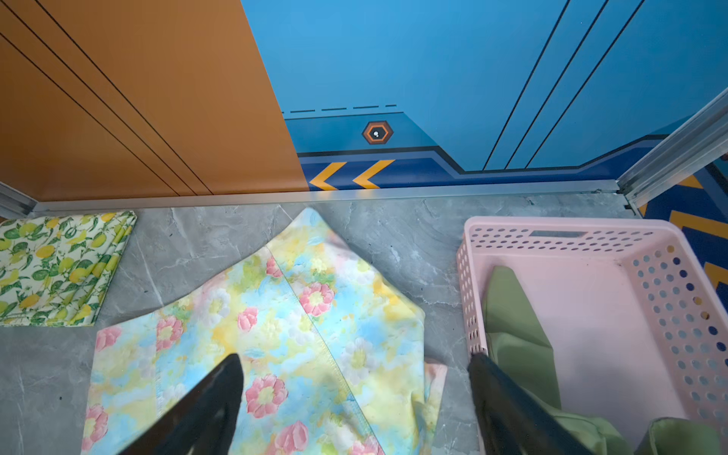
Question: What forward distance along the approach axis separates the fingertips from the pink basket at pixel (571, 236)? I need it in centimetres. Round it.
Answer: Still 23 cm.

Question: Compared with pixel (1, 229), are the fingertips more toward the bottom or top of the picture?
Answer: The fingertips are closer to the bottom edge than pixel (1, 229).

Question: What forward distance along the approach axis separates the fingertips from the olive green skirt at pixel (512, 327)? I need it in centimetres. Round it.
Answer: Around 17 cm forward.

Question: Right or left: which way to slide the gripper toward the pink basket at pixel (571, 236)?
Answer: Right, as far as I can tell.

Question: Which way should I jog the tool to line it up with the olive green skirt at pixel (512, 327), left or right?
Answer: Right, that's it.

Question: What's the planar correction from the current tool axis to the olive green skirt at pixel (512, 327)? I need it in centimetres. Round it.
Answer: It's 21 cm right and 18 cm down.

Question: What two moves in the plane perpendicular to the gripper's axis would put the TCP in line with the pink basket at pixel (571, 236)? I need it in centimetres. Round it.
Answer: Move the gripper 30 cm right and 8 cm down.

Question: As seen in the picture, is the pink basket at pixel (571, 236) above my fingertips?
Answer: Yes.

